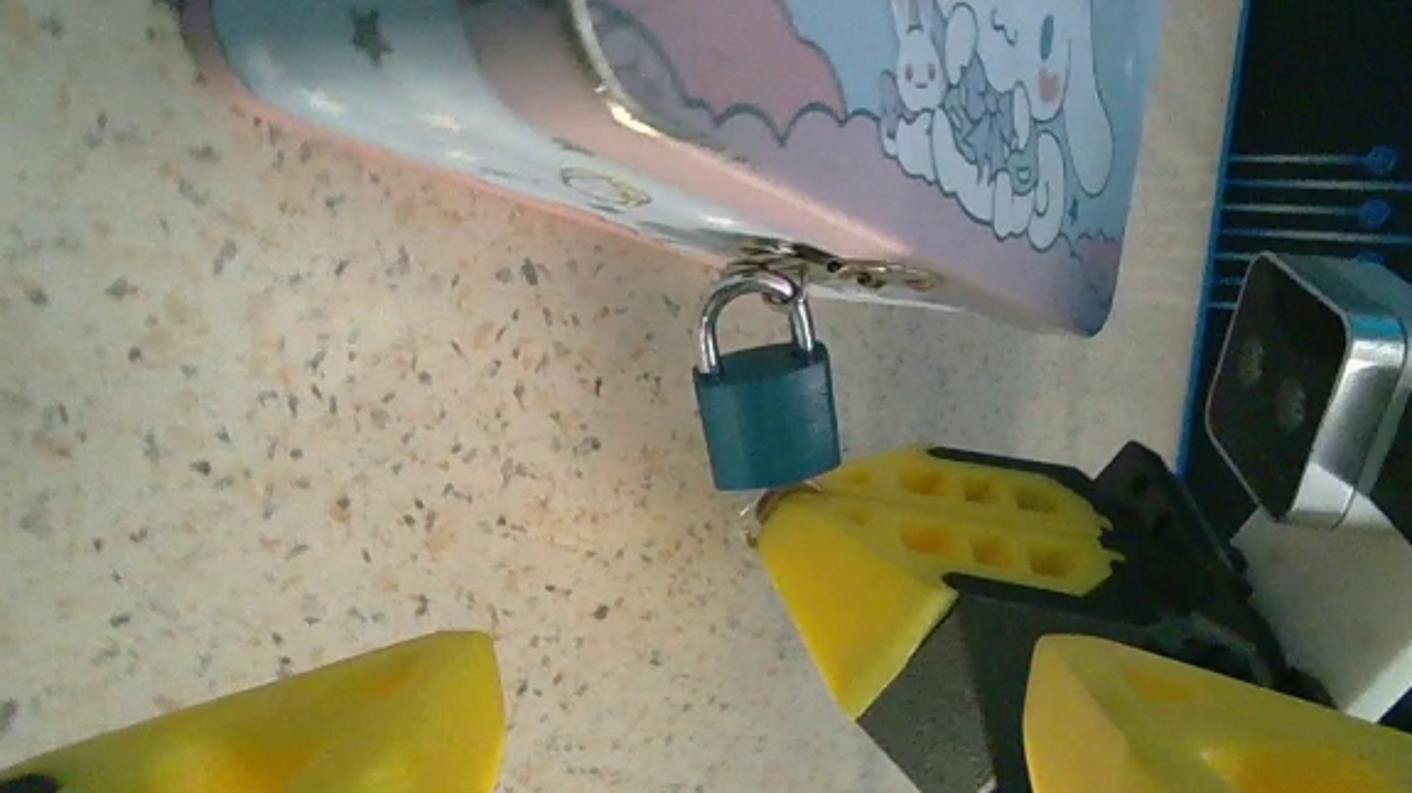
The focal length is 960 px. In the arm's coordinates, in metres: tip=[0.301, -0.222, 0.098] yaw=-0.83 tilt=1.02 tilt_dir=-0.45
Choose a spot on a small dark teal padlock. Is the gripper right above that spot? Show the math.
Small dark teal padlock: at (767, 401)
Going straight down, the gripper lands at: (285, 514)
Error right in the image: about 0.067 m
Error up in the image: about 0.009 m
Image right, in the arm's axes = (cos(yaw), sin(yaw)) = (cos(-0.83), sin(-0.83)) = (0.675, -0.738)
Image up, in the arm's axes = (-sin(yaw), cos(yaw)) = (0.738, 0.675)
Move = error right * image right + error up * image up = 0.067 * (0.675, -0.738) + 0.009 * (0.738, 0.675) = (0.052, -0.043) m
New position = tip + move = (0.301, -0.222) + (0.052, -0.043) = (0.353, -0.265) m
Length of the move = sqrt(0.052^2 + (-0.043)^2) = 0.067 m
Lined up (within 0.02 m)? 0.067 >= 0.02, so no
